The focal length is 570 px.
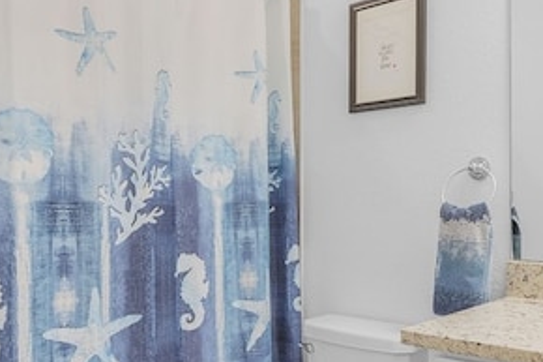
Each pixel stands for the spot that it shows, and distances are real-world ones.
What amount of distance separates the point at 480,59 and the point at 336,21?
1.97 ft

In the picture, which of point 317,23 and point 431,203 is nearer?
point 431,203

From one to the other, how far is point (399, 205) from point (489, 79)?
1.62ft

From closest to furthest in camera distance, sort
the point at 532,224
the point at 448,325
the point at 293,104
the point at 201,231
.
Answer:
the point at 448,325
the point at 532,224
the point at 201,231
the point at 293,104

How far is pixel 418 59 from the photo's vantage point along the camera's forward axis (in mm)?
1785

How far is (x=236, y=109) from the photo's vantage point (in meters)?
1.94

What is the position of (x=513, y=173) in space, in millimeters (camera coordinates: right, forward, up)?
(701, 1572, 22)

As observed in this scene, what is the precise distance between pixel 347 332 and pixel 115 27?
44.3 inches

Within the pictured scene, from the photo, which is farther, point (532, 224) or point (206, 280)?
point (206, 280)

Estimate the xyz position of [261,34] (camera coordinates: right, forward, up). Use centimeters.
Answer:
(-2, 201, 50)

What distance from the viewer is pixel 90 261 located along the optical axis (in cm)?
163

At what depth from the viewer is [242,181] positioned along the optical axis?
1.94 m

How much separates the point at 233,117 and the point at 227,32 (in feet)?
0.91

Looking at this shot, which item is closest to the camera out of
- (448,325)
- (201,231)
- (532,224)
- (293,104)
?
(448,325)

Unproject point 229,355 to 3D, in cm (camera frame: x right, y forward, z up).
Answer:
(-13, 189, -57)

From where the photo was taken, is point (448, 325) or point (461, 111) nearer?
point (448, 325)

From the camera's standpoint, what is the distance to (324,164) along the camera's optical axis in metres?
2.11

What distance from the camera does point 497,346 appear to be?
1.04 metres

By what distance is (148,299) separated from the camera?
5.70 ft

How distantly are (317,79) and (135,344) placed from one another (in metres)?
1.10

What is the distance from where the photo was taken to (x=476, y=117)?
1.66 metres

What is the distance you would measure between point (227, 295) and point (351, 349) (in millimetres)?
438

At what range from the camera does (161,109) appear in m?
1.79
